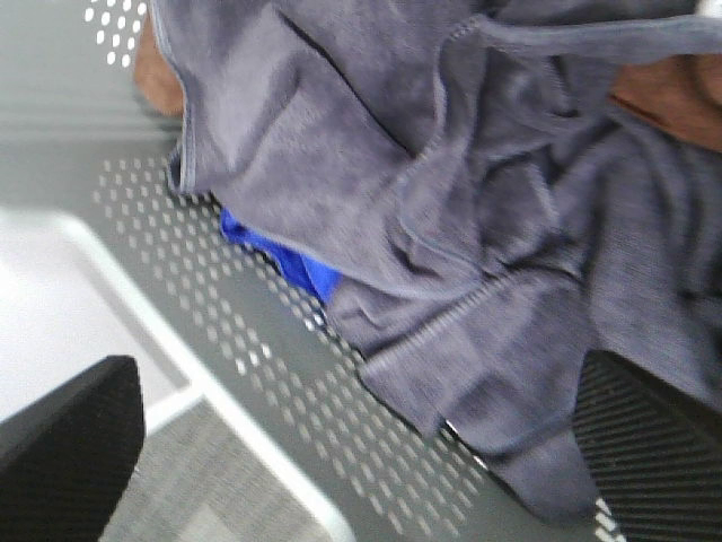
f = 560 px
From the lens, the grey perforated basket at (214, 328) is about 0.270 metres away.
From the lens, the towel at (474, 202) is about 0.295 metres away.
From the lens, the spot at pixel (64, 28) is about 0.304 metres away.
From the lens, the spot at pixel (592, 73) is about 0.245 metres away.
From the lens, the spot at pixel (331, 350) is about 0.305 metres away.
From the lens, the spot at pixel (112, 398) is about 0.106 metres away.
